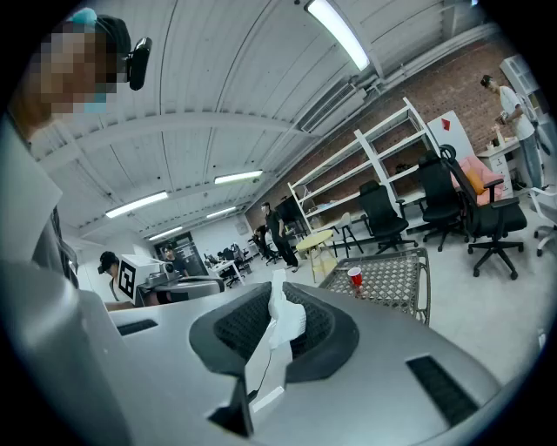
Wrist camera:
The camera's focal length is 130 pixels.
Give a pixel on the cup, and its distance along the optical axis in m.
(354, 278), 0.64 m
